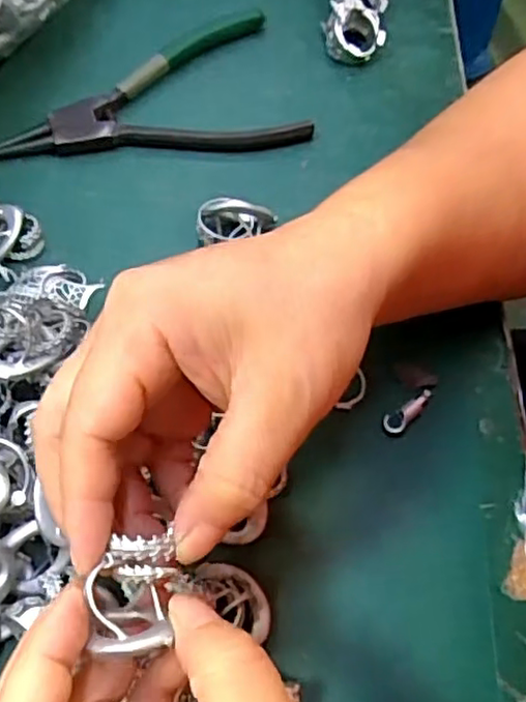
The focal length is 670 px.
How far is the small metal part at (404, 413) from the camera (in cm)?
29.3
